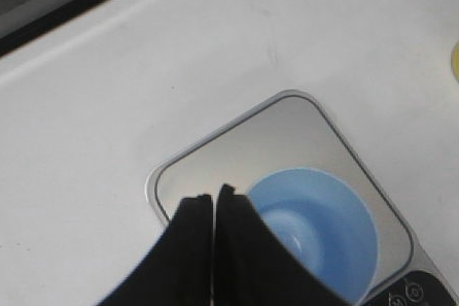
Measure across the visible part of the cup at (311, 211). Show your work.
Real size: about 7.6 cm
Edges: (273, 173), (373, 273)
Size in the image = sqrt((373 - 273)^2 + (273 - 173)^2) = 141 px
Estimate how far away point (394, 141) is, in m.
0.389
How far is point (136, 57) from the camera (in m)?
0.415
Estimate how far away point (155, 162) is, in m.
0.385
